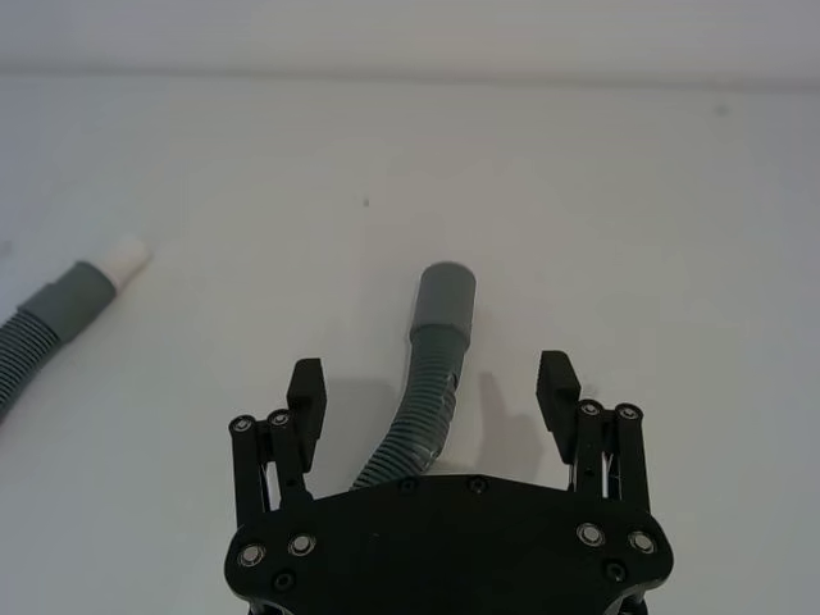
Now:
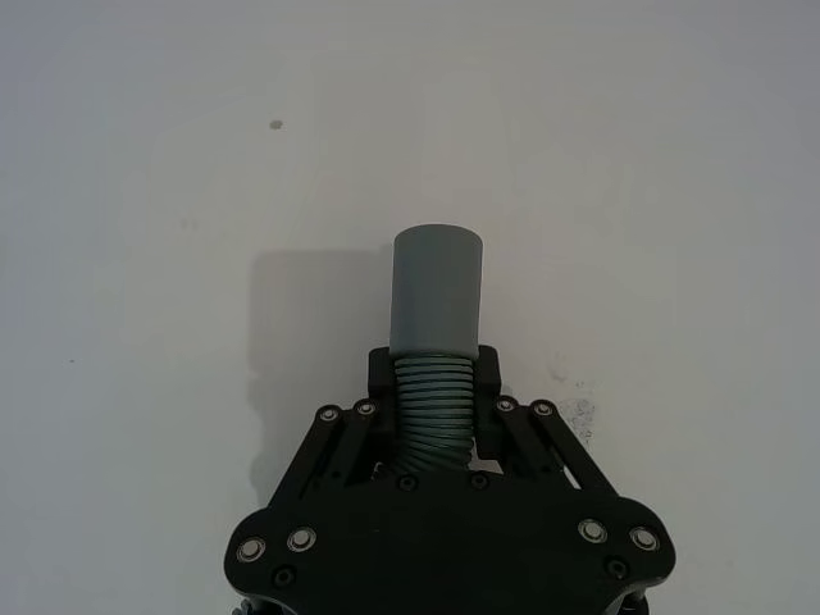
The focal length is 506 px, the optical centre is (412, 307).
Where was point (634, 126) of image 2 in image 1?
[614, 225]
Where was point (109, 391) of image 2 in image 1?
[254, 389]
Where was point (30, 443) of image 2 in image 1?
[202, 421]
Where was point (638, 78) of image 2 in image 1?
[616, 195]
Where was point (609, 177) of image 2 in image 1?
[596, 258]
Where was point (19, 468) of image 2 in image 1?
[196, 436]
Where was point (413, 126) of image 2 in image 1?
[458, 226]
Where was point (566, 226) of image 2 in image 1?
[567, 289]
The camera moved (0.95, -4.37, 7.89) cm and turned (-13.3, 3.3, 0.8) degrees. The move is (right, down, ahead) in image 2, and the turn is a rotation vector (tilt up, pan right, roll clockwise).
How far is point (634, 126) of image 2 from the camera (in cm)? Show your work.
Match in image 1: (614, 225)
Lens distortion: small
With the camera's turn undone = (614, 225) rotated by (13.3, -3.3, -0.8) degrees = (591, 98)
Disparity in x = 591 - 634 = -43 px
Pixels from centre = 591 - 412 = 179 px
Depth = (focal length * move right - pixels from centre * move ahead) / disparity = (506 * 0.95 - 179 * 7.89) / (-43) = (480.7 - 1412.31) / (-43) = -931.61 / (-43) = 21.7 cm
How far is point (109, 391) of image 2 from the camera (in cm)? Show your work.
Match in image 1: (254, 389)
Lens distortion: small
With the camera's turn undone = (254, 389) rotated by (13.3, -3.3, -0.8) degrees = (224, 274)
Disparity in y = 274 - 391 = -117 px
Pixels from centre = 274 - 307 = -33 px
Depth = (focal length * move down - pixels from centre * move ahead) / disparity = (506 * (-4.37) - (-33) * 7.89) / (-117) = (-2211.22 - (-260.37)) / (-117) = -1950.85 / (-117) = 16.7 cm
